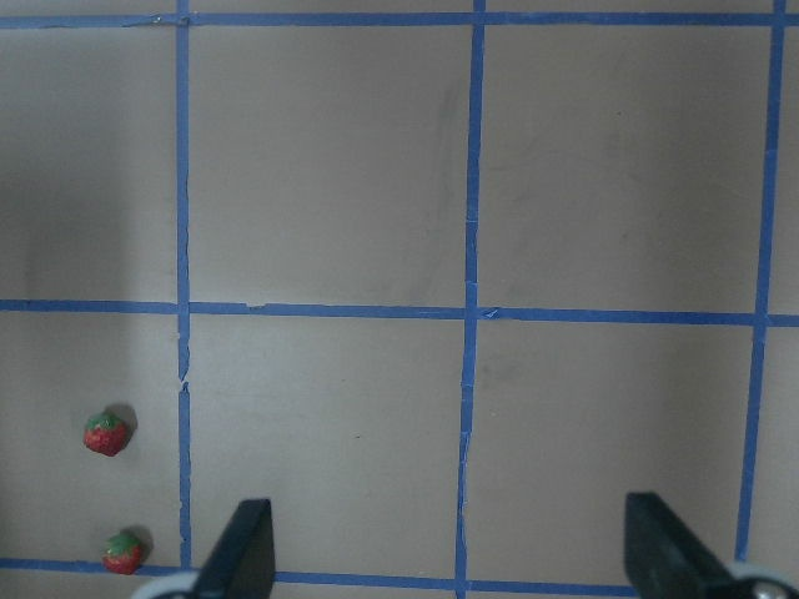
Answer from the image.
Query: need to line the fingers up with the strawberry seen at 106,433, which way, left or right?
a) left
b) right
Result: a
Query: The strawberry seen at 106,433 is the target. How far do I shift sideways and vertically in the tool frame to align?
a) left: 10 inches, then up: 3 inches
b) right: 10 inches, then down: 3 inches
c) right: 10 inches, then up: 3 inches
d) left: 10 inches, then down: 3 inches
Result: d
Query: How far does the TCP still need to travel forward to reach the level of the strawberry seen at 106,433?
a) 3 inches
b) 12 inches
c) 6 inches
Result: b
